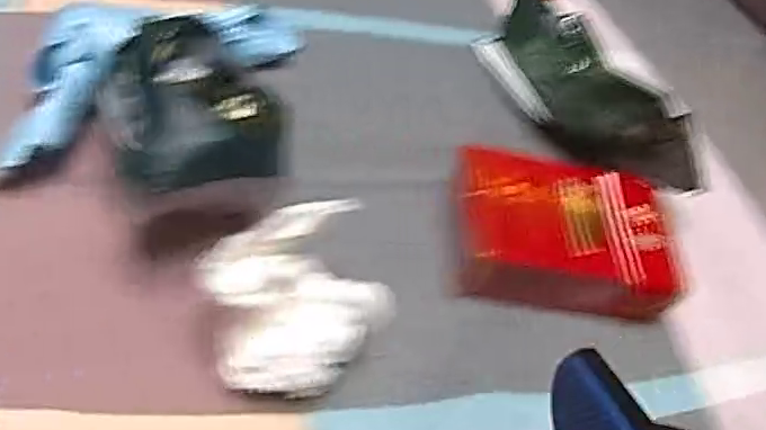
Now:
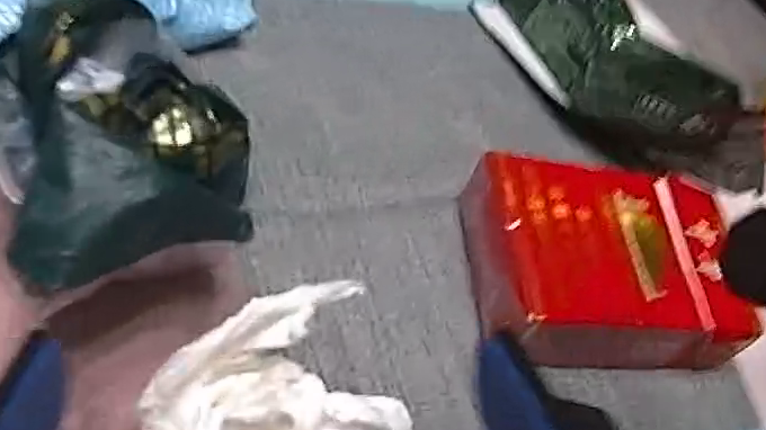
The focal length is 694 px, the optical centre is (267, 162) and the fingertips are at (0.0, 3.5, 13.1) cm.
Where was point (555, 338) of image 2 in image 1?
[505, 279]
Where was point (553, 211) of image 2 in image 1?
[509, 186]
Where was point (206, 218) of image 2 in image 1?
[255, 159]
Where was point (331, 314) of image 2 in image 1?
[337, 221]
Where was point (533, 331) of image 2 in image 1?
[488, 272]
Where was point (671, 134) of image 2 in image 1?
[616, 139]
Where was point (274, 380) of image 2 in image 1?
[292, 263]
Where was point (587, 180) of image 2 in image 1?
[543, 169]
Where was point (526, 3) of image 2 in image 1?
[521, 41]
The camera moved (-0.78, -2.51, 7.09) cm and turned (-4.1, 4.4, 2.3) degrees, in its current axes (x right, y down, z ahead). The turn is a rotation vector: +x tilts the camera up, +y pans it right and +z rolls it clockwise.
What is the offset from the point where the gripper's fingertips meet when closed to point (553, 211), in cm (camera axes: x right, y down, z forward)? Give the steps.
In image 1: (509, 186)
Lens distortion: large, but it mostly cancels out here
Corrected for the turn = (509, 186) rotated by (4.1, -4.4, -2.3) degrees = (451, 128)
Shift in x = 451 - 553 = -102 px
Pixels from centre = 451 - 267 = 184 px
Depth = (focal length * move right - pixels from centre * move ahead) / shift = (694 * (-0.78) - 184 * 7.09) / (-102) = (-541.32 - 1304.56) / (-102) = -1845.88 / (-102) = 18.1 cm
Right of the camera ≈ 7.9 cm
Down from the camera ≈ 1.3 cm
Offset = (right, down, depth) - fingertips = (7.9, 1.3, 18.1) - (0.0, 3.5, 13.1) = (7.9, -2.2, 5.0) cm
Would closing now pinch that exact spot? no
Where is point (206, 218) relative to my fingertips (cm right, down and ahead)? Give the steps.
In image 1: (255, 159)
Lens distortion: small
Corrected for the turn = (255, 159) rotated by (4.1, -4.4, -2.3) degrees = (200, 111)
Shift in y = 111 - 218 = -107 px
Pixels from centre = 111 - 162 = -51 px
Depth = (focal length * move down - pixels from centre * move ahead) / shift = (694 * (-2.51) - (-51) * 7.09) / (-107) = (-1741.94 - (-361.59)) / (-107) = -1380.35 / (-107) = 12.9 cm
Right of the camera = (x - centre x) * depth / focal length = (206 - 267) * 12.9 / 694 = -1.1 cm
Down from the camera = (y - centre y) * depth / focal length = (218 - 162) * 12.9 / 694 = 1.0 cm
Offset = (right, down, depth) - fingertips = (-1.1, 1.0, 12.9) - (0.0, 3.5, 13.1) = (-1.1, -2.5, -0.2) cm
Would closing now pinch that exact spot? no
